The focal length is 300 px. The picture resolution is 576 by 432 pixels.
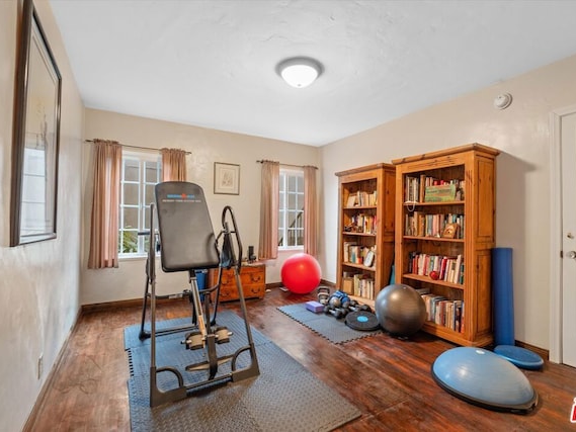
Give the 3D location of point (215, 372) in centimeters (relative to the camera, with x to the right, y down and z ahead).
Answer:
(-51, 110, 213)

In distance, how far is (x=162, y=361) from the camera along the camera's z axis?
2.54 m

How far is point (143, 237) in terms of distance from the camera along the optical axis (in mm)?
4333

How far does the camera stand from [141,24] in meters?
2.22

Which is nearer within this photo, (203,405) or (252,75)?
(203,405)

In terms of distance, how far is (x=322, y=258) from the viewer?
5458 mm

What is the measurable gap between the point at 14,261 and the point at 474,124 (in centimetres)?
389

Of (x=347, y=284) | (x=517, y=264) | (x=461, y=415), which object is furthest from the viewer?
(x=347, y=284)

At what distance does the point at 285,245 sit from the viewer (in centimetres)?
546

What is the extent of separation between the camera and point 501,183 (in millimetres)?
2922

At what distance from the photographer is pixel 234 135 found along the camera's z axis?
190 inches

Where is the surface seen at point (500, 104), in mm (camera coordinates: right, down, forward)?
(2081, -1089, 2893)

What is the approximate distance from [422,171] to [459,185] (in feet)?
1.71

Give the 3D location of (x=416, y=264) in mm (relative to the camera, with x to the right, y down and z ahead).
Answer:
(1487, 560, 3440)

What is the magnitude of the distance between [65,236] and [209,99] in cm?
203

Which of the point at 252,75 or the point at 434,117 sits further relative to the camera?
the point at 434,117

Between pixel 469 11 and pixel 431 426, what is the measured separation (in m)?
2.64

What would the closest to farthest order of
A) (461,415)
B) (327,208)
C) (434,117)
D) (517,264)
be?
(461,415), (517,264), (434,117), (327,208)

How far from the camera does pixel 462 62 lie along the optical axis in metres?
2.60

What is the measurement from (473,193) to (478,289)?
90cm

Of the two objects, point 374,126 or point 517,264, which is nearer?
point 517,264

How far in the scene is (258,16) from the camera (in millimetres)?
2100

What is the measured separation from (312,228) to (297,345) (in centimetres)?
270
